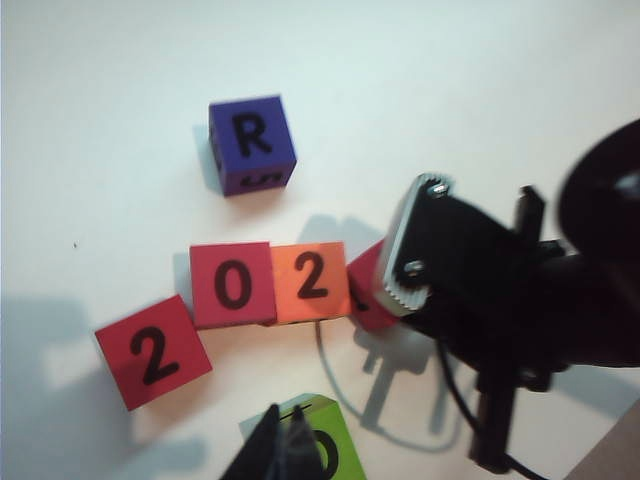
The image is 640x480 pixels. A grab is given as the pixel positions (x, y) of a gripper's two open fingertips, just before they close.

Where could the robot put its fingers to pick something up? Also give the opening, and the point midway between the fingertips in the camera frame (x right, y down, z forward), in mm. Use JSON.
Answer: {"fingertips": [[200, 158], [297, 144]], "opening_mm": 73, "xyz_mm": [-58, -67, 339]}

